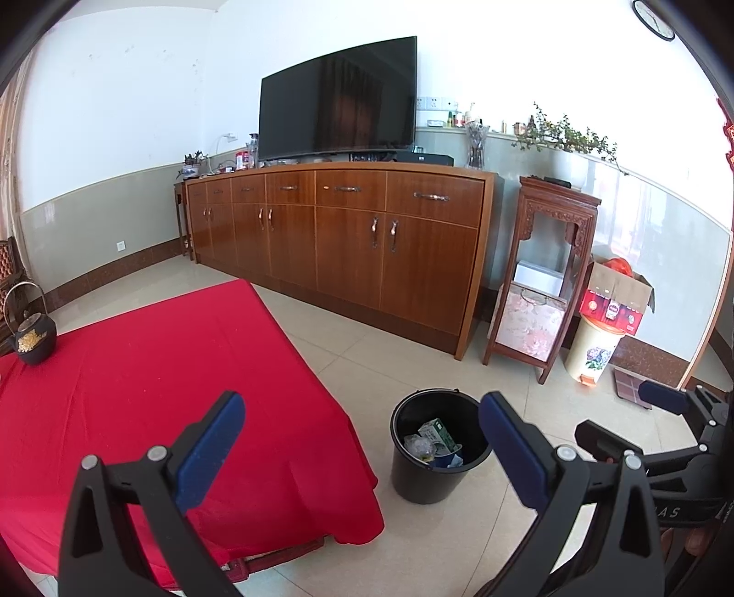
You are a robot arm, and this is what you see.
Operator: Which is nearest the camera out of point (129, 207) and the long wooden sideboard at (344, 239)? Write "null" for anything that's not in the picture.
Robot: The long wooden sideboard at (344, 239).
Operator: What's the distance to the television from the camera position? Give it in m. Write "null" for anything that's not in the picture.
Robot: 1.23 meters.
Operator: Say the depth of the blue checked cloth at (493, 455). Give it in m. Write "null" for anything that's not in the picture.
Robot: null
Operator: Estimate the real-world distance between the red-clothed counter at (161, 368) and point (404, 416). Give it in m. Write "null" for anything that's not in the picture.
Robot: 0.54 meters.
